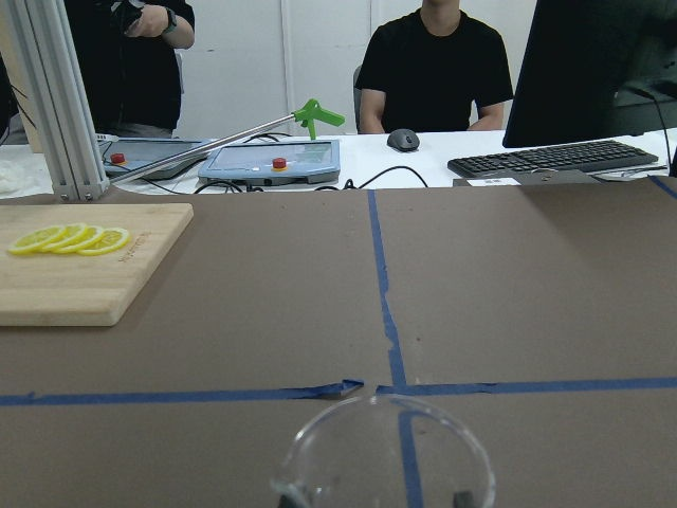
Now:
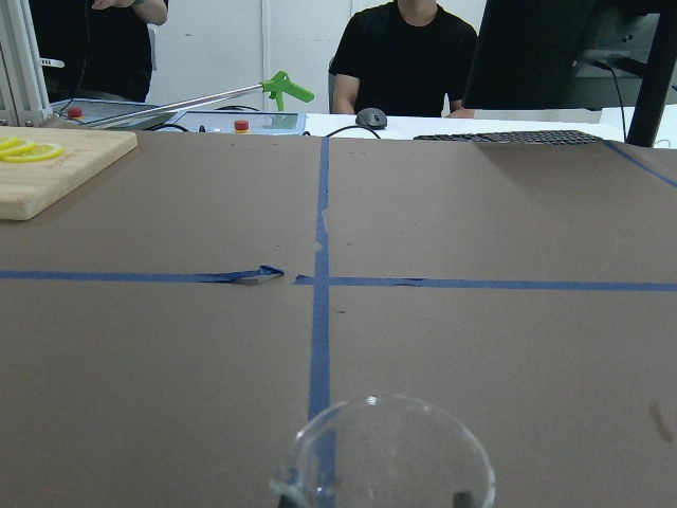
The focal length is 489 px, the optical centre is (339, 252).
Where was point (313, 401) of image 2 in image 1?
out of view
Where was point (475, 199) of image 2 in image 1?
[531, 268]
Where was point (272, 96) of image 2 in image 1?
[304, 125]
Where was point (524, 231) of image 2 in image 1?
[585, 310]
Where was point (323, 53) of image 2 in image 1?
[344, 60]
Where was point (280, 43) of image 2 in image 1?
[302, 53]
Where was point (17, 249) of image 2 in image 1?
[113, 364]
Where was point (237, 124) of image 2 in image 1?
[275, 162]
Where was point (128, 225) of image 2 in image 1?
[207, 327]
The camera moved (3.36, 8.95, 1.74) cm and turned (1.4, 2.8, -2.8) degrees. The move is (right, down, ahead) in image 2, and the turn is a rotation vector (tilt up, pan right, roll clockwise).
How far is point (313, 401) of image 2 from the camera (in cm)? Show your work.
Match in image 1: out of view, so can't triangulate
Estimated depth ≈ 23.0 cm
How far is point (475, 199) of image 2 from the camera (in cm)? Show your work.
Match in image 1: (531, 268)
Lens distortion: small
Corrected for the turn = (531, 268) rotated by (-1.4, -2.8, 2.8) degrees = (503, 288)
Shift in y = 288 - 199 = 89 px
Pixels from centre = 288 - 252 = 36 px
Depth = (focal length × move down - pixels from centre × move ahead) / shift = (489 × 8.95 - 36 × 1.74) / 89 = (4376.55 - 62.64) / 89 = 4313.91 / 89 = 48.5 cm
